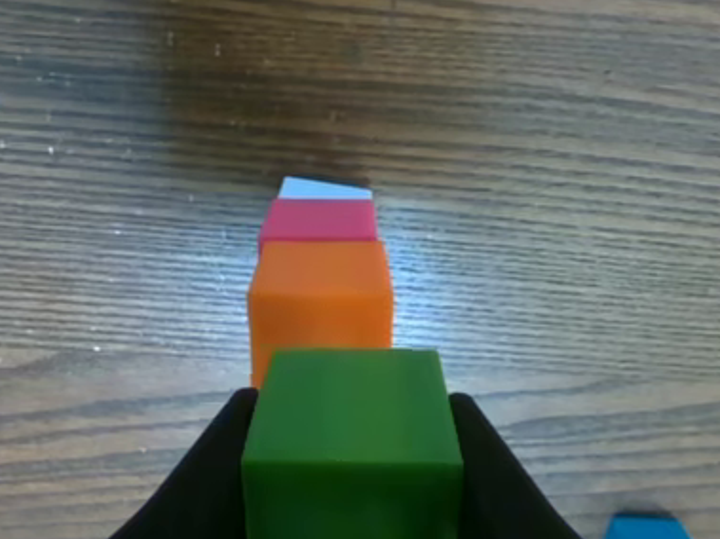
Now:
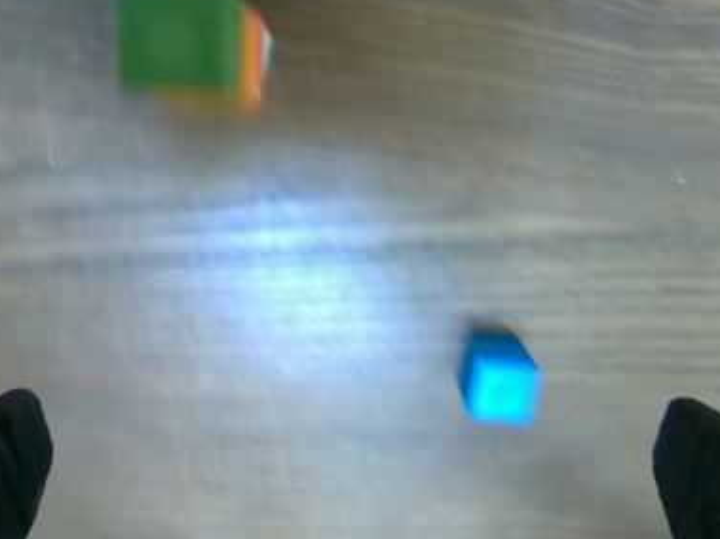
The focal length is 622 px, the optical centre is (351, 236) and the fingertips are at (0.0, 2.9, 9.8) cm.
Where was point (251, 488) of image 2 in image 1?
out of view
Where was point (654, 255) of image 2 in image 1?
out of view
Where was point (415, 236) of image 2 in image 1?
[550, 411]
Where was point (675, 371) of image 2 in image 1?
out of view
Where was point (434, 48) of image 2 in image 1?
[586, 193]
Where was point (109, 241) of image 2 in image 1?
[170, 436]
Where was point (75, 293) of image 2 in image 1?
[134, 487]
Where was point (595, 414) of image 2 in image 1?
out of view
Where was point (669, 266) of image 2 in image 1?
out of view
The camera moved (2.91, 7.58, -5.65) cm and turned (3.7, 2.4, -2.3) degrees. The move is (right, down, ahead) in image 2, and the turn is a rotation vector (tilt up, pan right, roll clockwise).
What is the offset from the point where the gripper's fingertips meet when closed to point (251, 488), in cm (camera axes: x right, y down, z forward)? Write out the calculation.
Same point in image 1: out of view, so can't triangulate
Estimated depth ≈ 29.6 cm
Right of the camera = (x - centre x) × depth / focal length = (251 - 351) × 29.6 / 622 = -4.8 cm
Down from the camera = (y - centre y) × depth / focal length = (488 - 236) × 29.6 / 622 = 12.0 cm
Offset = (right, down, depth) - fingertips = (-4.8, 12.0, 29.6) - (0.0, 2.9, 9.8) = (-4.8, 9.1, 19.8) cm
Would the fingertips close on that exact spot? no
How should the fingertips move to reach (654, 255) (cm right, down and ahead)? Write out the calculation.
Same point in image 1: out of view, so can't triangulate
Estimated depth ≈ 27.0 cm
Right of the camera = (x - centre x) × depth / focal length = (654 - 351) × 27.0 / 622 = 13.2 cm
Down from the camera = (y - centre y) × depth / focal length = (255 - 236) × 27.0 / 622 = 0.8 cm
Offset = (right, down, depth) - fingertips = (13.2, 0.8, 27.0) - (0.0, 2.9, 9.8) = (13.2, -2.1, 17.2) cm
Would the fingertips close on that exact spot? no
